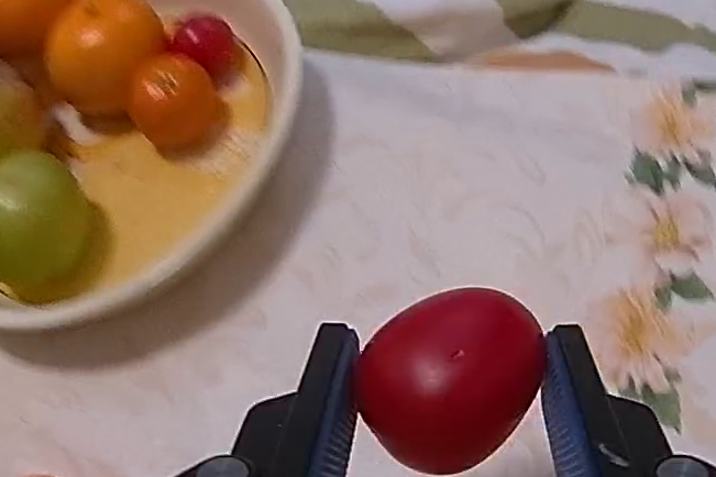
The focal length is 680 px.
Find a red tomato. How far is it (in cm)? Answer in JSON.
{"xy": [447, 376], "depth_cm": 10.2}
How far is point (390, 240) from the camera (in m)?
0.252
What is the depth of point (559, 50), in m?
0.547
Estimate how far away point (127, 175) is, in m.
0.271
